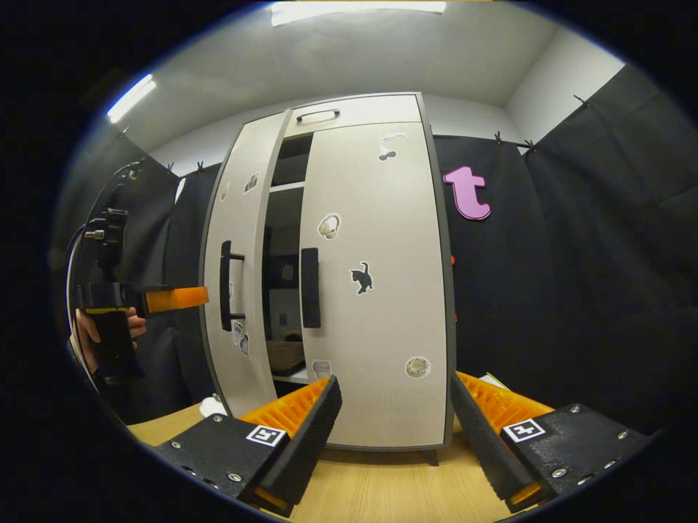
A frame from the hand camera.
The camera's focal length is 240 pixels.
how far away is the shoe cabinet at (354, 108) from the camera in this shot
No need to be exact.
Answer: 49 cm.
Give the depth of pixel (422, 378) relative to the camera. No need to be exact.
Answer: 34 cm.
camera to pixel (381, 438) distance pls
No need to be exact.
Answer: 33 cm.
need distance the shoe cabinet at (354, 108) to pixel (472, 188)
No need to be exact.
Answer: 63 cm.
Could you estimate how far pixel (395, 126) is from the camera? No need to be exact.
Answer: 44 cm.
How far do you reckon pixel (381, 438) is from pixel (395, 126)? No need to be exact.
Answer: 78 cm.
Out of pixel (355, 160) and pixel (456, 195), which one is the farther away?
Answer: Pixel (456, 195).
